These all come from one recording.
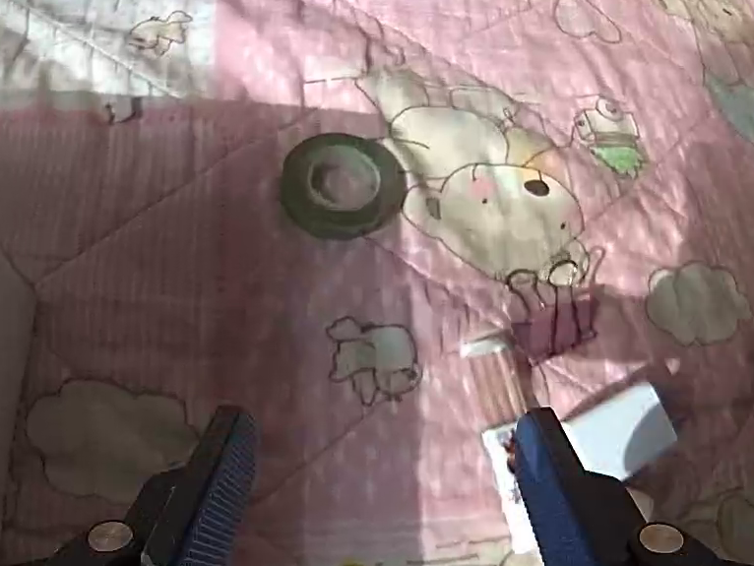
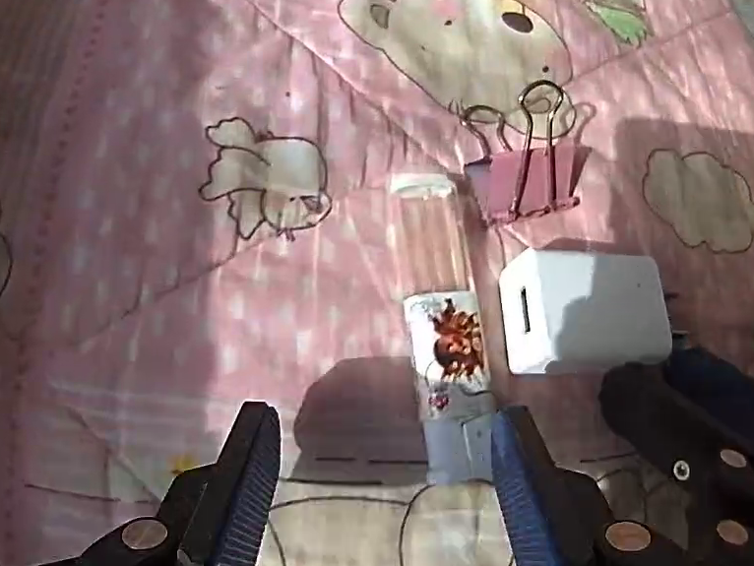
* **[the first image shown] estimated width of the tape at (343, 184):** 5.4 centimeters
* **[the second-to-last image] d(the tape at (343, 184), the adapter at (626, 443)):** 15.5 centimeters
